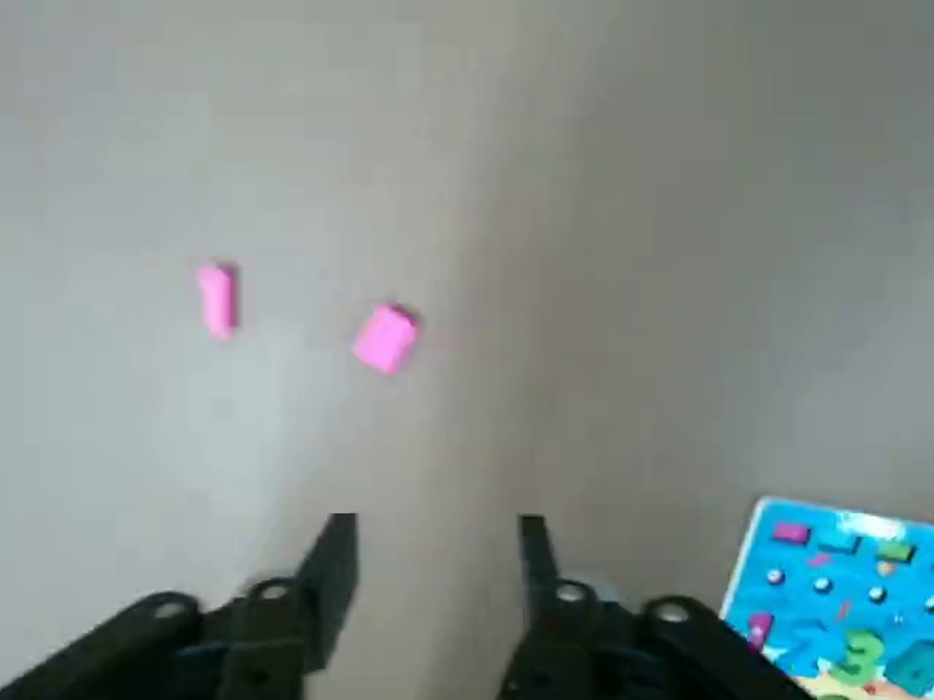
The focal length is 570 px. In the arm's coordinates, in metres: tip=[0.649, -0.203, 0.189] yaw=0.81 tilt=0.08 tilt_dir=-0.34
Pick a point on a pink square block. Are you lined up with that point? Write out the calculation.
Pink square block: at (387, 336)
Where the gripper would land: (450, 377)
Offset right in the image ≈ -0.035 m
Offset up in the image ≈ 0.028 m
Image right, in the arm's axes = (cos(yaw), sin(yaw)) = (cos(0.81), sin(0.81)) = (0.689, 0.724)
Image up, in the arm's axes = (-sin(yaw), cos(yaw)) = (-0.724, 0.689)
Move = offset right × image right + offset up × image up = -0.035 × (0.689, 0.724) + 0.028 × (-0.724, 0.689) = (-0.044, -0.006) m
New position = tip + move = (0.649, -0.203) + (-0.044, -0.006) = (0.605, -0.209) m
Length of the move = √((-0.044)² + (-0.006)²) = 0.044 m
Lined up (within 0.02 m)? 0.044 ≥ 0.02, so no
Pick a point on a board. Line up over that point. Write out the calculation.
Board: at (832, 584)
Where the gripper would land: (450, 377)
Offset right in the image ≈ 0.255 m
Offset up in the image ≈ -0.146 m
Image right, in the arm's axes = (cos(yaw), sin(yaw)) = (cos(0.81), sin(0.81)) = (0.689, 0.724)
Image up, in the arm's axes = (-sin(yaw), cos(yaw)) = (-0.724, 0.689)
Move = offset right × image right + offset up × image up = 0.255 × (0.689, 0.724) + (-0.146) × (-0.724, 0.689) = (0.281, 0.084) m
New position = tip + move = (0.649, -0.203) + (0.281, 0.084) = (0.930, -0.119) m
Length of the move = √(0.281² + 0.084²) = 0.293 m
Lined up to begin with (within 0.02 m)? 0.293 ≥ 0.02, so no
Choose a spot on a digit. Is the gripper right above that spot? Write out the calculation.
Digit: at (864, 645)
Where the gripper would land: (450, 377)
Offset right in the image ≈ 0.280 m
Offset up in the image ≈ -0.191 m
Image right, in the arm's axes = (cos(yaw), sin(yaw)) = (cos(0.81), sin(0.81)) = (0.689, 0.724)
Image up, in the arm's axes = (-sin(yaw), cos(yaw)) = (-0.724, 0.689)
Move = offset right × image right + offset up × image up = 0.280 × (0.689, 0.724) + (-0.191) × (-0.724, 0.689) = (0.331, 0.071) m
New position = tip + move = (0.649, -0.203) + (0.331, 0.071) = (0.980, -0.132) m
Length of the move = √(0.331² + 0.071²) = 0.339 m
Lined up (within 0.02 m)? 0.339 ≥ 0.02, so no
